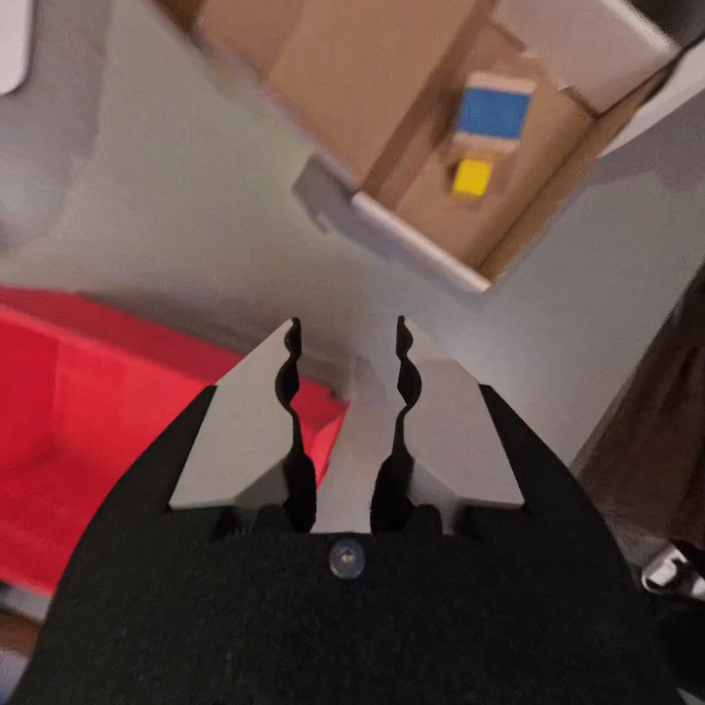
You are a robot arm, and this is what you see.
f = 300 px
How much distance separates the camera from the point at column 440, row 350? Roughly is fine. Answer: 11 centimetres.
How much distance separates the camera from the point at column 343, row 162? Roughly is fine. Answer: 18 centimetres.
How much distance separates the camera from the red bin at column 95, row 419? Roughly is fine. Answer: 30 centimetres.
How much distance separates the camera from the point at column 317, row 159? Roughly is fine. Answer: 23 centimetres.
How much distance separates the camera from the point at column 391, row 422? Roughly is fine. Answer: 28 centimetres.
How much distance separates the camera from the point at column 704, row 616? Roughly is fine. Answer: 23 centimetres.
